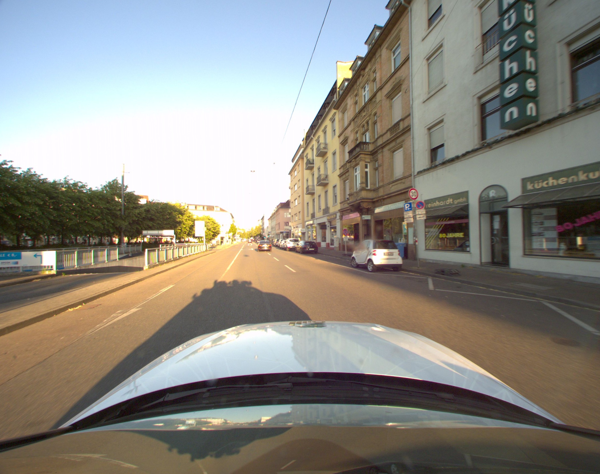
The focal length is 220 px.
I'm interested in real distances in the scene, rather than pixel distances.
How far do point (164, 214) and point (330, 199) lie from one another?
25.5 metres

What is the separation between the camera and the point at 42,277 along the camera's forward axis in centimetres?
1016

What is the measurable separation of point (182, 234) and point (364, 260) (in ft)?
120

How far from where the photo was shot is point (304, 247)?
23.1 metres

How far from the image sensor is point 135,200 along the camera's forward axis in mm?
28329

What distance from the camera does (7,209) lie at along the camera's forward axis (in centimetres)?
1594

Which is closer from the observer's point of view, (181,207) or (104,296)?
(104,296)

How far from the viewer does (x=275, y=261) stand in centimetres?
1591

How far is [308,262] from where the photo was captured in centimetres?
1501

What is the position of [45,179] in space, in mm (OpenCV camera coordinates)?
(-21799, -4680, 18902)

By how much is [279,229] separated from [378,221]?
6008cm

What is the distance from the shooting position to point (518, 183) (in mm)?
8525

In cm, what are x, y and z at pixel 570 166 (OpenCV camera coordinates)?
(847, -217, 715)

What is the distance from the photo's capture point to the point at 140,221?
1166 inches

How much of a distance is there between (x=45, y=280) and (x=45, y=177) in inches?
613

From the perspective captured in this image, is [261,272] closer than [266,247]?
Yes

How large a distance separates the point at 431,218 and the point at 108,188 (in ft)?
112

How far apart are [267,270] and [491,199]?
10383mm

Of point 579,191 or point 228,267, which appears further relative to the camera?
point 228,267

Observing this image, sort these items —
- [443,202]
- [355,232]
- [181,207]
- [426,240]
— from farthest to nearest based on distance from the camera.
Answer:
[181,207] > [355,232] > [426,240] > [443,202]

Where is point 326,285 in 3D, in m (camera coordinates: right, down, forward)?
(0.74, 1.64, 7.53)

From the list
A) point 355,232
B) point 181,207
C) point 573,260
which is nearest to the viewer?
point 573,260

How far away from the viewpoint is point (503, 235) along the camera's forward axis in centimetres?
959
